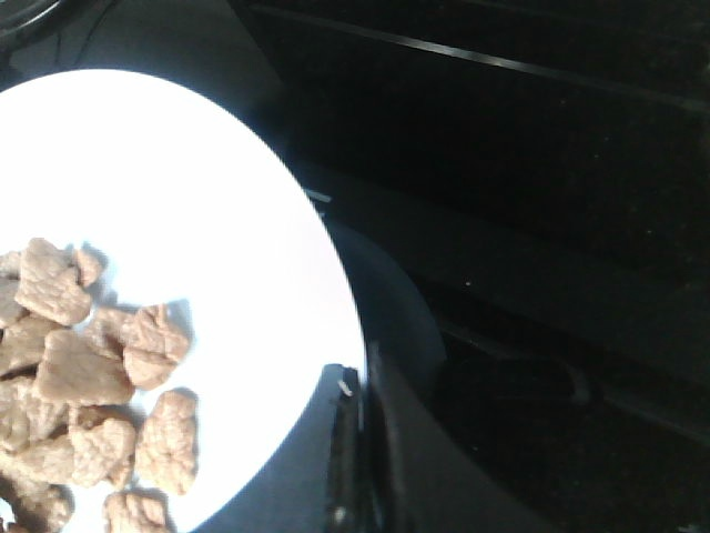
(1) Need the farther of the meat near (78, 379) and the spot at (432, 514) from the camera. Answer in JSON.
Solution: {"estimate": "meat near (78, 379)"}
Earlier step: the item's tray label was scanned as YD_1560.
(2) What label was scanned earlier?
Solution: YD_1560
(3) Tell me the distance from the camera to the plate near (168, 167). [centimetres] Answer in JSON.
Solution: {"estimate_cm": 13.6}
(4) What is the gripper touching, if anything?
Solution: The dark gripper tips appear to be at the rim of the white plate, though it's hard to tell whether they are gripping it.
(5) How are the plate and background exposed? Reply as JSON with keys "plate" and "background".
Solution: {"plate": "overexposed", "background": "very dark"}
(6) Is the spot at (206, 134) further away from the camera than the spot at (670, 494)? Answer in JSON.
Solution: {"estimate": false}
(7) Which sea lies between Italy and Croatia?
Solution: The Adriatic Sea lies between Italy and Croatia.
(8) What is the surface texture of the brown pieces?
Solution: They look rough and wrinkled, with uneven edges.
